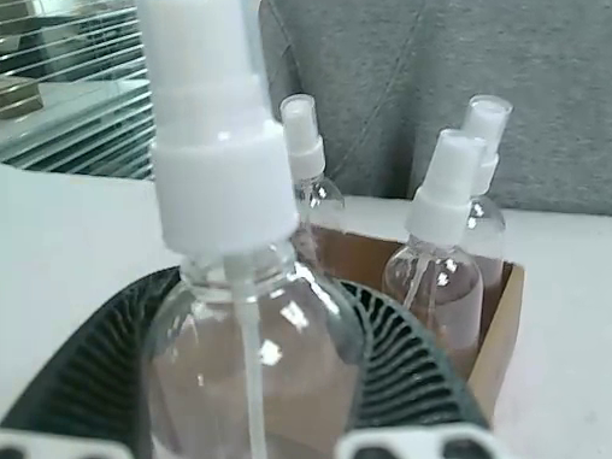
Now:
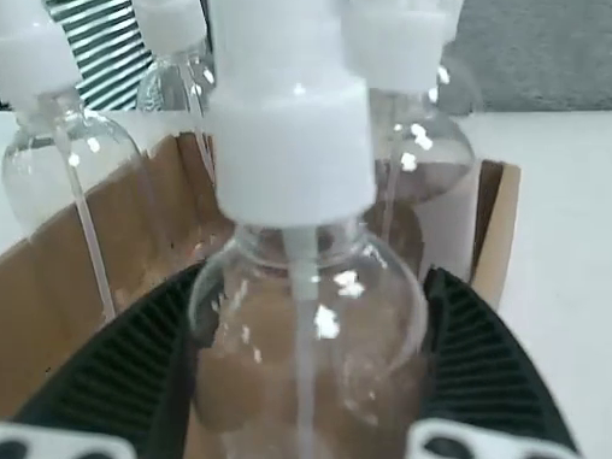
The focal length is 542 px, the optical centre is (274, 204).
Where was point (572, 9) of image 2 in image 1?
[582, 136]
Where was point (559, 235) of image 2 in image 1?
[561, 312]
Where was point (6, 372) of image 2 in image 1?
hidden
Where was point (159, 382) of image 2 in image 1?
on the gripper
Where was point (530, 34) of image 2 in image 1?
[549, 152]
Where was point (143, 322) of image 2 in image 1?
on the gripper
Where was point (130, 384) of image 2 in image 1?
on the gripper
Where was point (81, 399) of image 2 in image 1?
on the gripper
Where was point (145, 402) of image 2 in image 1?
on the gripper
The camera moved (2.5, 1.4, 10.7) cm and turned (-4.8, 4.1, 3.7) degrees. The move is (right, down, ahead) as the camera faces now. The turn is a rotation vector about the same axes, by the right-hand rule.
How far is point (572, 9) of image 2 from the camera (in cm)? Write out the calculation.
In image 1: (582, 136)
Lens distortion: small
Corrected for the turn = (582, 136) rotated by (4.8, -4.1, -3.7) degrees = (531, 74)
Shift in y = 74 - 9 = 65 px
Pixels from centre = 74 - 204 = -130 px
Depth = (focal length * move down - pixels from centre * move ahead) / shift = (542 * 1.4 - (-130) * 10.7) / 65 = (758.8 - (-1391)) / 65 = 2149.8 / 65 = 33.1 cm
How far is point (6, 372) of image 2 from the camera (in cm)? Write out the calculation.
In image 1: hidden, so can't triangulate
Depth by eye ≈ 18.7 cm
